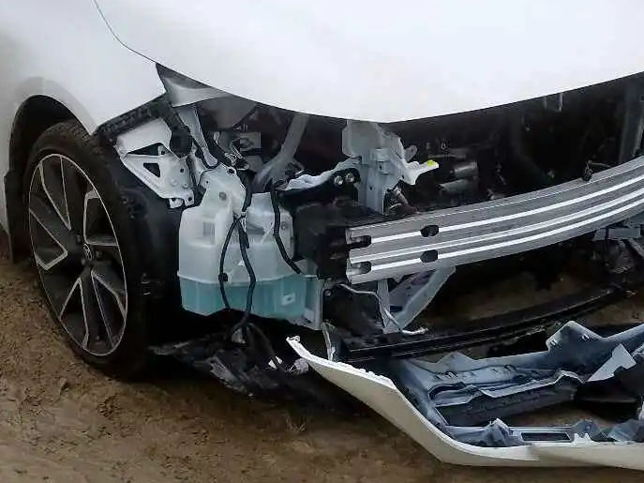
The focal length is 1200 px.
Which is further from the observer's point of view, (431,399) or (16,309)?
(16,309)

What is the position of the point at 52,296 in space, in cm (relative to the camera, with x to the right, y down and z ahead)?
(-84, 17, 374)

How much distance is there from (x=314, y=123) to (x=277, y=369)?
0.64m

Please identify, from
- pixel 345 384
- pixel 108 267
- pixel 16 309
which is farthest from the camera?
pixel 16 309

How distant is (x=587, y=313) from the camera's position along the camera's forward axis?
132 inches

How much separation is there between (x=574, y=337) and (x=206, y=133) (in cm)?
116

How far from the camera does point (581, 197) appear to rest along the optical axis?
3.16 m

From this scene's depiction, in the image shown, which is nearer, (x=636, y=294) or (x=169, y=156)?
(x=169, y=156)

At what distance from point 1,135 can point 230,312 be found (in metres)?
0.98

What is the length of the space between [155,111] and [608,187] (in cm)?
122

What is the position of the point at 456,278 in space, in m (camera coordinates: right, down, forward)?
(0.38, 0.10, 3.45)

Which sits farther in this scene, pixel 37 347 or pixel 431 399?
pixel 37 347

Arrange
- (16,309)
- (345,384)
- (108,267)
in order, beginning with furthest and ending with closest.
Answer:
(16,309), (108,267), (345,384)

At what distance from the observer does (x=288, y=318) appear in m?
3.05

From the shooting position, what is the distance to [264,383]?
3.10m

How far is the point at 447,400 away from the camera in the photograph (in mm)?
3108

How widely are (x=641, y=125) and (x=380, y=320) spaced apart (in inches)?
39.8

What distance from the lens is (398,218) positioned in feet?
9.59

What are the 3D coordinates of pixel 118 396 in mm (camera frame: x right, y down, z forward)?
(-588, 446, 3502)

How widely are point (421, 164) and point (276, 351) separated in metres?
0.61

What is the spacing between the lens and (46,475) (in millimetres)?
3161

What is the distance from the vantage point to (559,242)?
3.22 meters

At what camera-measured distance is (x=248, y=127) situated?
319 centimetres
